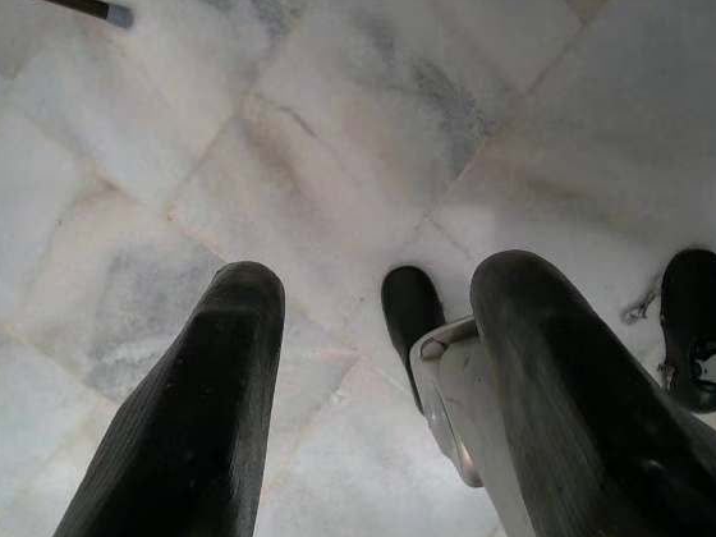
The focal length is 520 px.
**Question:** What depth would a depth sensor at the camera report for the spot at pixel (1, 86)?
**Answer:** Approx. 66.7 cm.

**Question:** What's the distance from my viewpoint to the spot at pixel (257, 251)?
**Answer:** Approx. 65.8 cm.

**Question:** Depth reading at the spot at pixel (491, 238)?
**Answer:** Approx. 64.3 cm.

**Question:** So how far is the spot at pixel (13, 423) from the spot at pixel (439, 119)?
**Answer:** Approx. 69.4 cm.

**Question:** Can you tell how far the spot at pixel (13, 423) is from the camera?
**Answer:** Approx. 69.6 cm.

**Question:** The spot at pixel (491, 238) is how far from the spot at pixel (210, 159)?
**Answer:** Approx. 36.7 cm.

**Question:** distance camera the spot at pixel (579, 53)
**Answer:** Approx. 62.6 cm.

